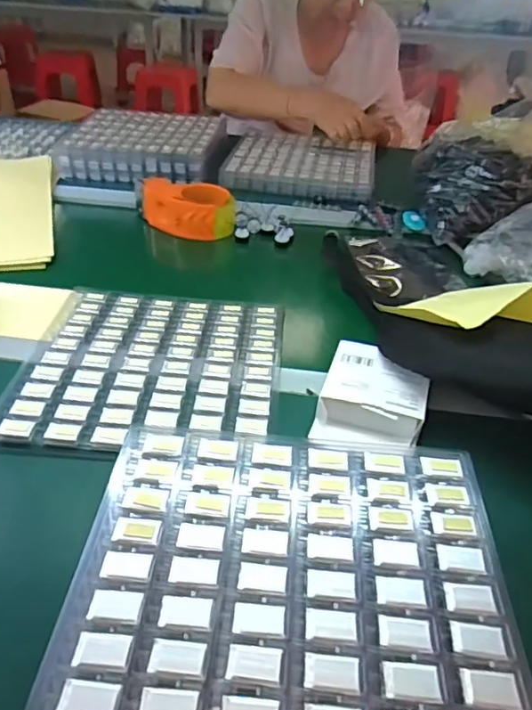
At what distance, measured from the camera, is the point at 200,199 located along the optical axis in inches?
34.58

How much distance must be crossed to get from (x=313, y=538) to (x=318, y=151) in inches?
35.15

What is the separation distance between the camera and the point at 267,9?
1.26 meters

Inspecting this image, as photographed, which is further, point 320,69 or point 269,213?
point 320,69

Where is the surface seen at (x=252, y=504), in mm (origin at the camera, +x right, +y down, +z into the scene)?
(-10, 105, 407)

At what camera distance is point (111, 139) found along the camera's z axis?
1054 millimetres

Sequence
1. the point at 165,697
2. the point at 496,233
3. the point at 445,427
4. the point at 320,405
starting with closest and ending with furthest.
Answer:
the point at 165,697, the point at 320,405, the point at 445,427, the point at 496,233

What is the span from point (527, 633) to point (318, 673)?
0.20m

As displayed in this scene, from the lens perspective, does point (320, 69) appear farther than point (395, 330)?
Yes

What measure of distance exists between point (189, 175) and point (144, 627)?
826mm

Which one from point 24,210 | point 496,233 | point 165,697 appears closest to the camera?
point 165,697

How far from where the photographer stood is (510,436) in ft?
1.99

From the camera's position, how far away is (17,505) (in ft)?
1.60

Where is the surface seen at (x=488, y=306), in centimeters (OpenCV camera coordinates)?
(22.6, -4.9, 58.8)

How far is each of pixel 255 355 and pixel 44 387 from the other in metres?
0.22

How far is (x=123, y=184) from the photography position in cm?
101.3

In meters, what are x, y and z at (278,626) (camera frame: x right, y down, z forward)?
(0.007, 0.158, 0.338)

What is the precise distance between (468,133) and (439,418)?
497 millimetres

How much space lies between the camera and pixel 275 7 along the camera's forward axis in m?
1.25

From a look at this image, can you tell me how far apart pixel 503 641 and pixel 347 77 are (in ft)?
4.21

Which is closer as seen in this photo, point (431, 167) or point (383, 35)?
point (431, 167)

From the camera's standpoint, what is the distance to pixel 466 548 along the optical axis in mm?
384

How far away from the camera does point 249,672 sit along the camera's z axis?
1.040ft
